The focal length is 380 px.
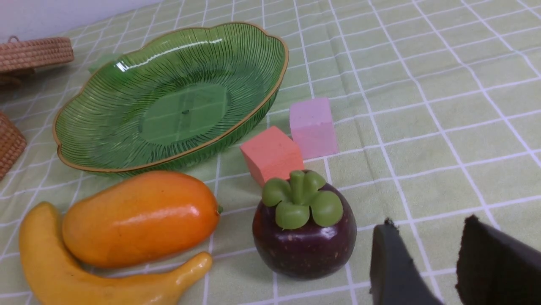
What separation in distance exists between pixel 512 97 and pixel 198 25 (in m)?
0.463

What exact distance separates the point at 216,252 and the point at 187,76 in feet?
0.900

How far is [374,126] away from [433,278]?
14.8cm

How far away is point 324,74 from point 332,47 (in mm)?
56

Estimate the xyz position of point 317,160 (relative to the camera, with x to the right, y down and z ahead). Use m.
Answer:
(0.033, 0.001, 0.327)

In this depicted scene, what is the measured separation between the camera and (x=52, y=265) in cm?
26.8

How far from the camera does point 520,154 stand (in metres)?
0.280

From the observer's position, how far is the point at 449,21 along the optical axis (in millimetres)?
429

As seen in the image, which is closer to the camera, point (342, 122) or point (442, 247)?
point (442, 247)

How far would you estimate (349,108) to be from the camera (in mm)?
366

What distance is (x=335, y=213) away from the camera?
0.214 m

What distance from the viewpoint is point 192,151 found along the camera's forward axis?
31.6 centimetres

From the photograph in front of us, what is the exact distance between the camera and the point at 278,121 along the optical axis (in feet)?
1.255

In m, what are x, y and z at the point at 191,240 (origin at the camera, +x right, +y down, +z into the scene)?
(-0.061, 0.057, 0.269)

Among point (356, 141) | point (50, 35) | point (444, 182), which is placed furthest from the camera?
point (50, 35)

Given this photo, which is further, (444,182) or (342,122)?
(342,122)

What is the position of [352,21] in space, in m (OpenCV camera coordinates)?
(0.094, -0.175, 0.487)

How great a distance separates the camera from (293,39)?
49.6 centimetres

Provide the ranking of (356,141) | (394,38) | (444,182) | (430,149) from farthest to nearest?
(394,38)
(356,141)
(430,149)
(444,182)

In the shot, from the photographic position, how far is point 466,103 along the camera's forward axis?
0.331m

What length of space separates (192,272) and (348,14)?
391 millimetres

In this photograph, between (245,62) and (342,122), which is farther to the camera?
(245,62)

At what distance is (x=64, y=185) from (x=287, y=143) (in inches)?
9.77
